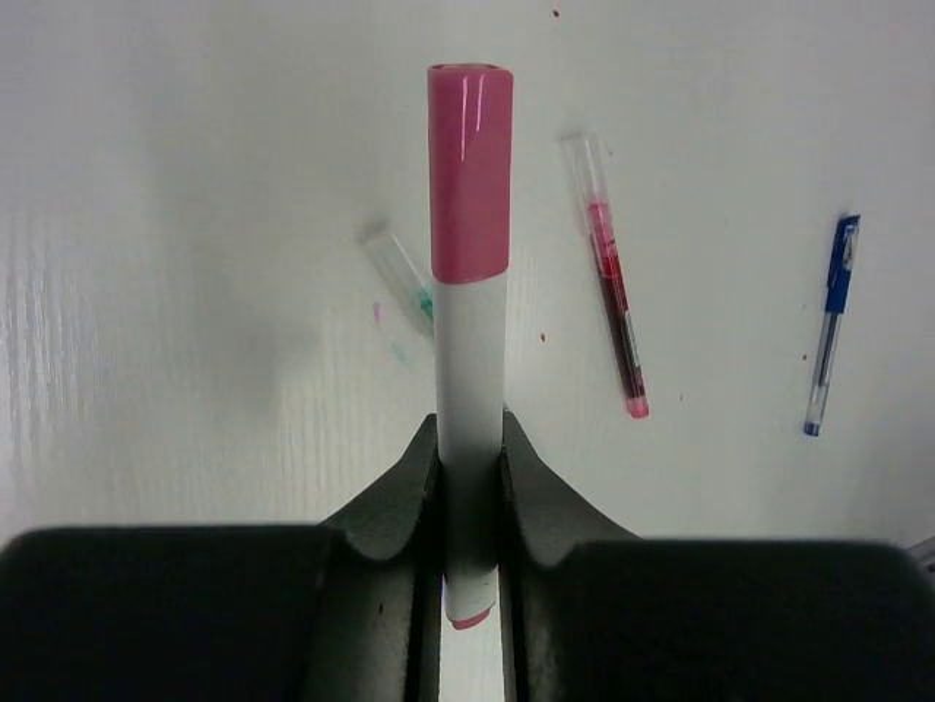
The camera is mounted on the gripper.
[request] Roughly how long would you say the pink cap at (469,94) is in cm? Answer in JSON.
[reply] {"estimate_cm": 3.1}
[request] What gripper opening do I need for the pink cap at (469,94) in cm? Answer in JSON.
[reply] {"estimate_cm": 1.2}
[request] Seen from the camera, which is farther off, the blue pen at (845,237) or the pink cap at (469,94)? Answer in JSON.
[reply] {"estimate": "blue pen"}
